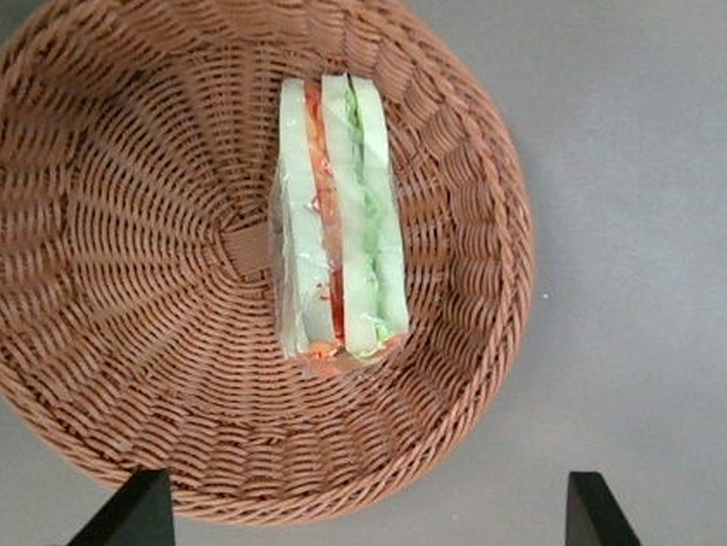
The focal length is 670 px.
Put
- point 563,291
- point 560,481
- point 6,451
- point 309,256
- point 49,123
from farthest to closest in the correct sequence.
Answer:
1. point 6,451
2. point 560,481
3. point 563,291
4. point 49,123
5. point 309,256

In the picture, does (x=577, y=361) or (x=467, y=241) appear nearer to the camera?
(x=467, y=241)

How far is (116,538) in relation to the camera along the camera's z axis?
0.126 metres

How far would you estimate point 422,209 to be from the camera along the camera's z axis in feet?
1.186

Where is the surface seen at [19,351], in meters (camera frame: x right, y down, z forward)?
(-0.182, 0.042, 0.374)

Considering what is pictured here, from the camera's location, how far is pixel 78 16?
316 millimetres

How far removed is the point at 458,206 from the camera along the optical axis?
35.3cm

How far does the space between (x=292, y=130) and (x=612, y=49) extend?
17.8 cm

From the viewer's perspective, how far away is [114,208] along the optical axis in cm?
38.0

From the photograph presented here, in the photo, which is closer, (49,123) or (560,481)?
(49,123)

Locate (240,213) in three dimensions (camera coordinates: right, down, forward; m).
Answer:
(-0.065, -0.032, 0.369)

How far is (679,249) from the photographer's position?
370 millimetres

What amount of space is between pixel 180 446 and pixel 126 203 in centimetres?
14.0

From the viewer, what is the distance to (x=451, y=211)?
36.1 centimetres

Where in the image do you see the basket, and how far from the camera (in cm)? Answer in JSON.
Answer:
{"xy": [75, 260], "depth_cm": 39.2}

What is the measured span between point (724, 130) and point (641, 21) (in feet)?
0.249

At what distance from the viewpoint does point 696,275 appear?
1.224 ft

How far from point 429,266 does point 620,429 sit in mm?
161
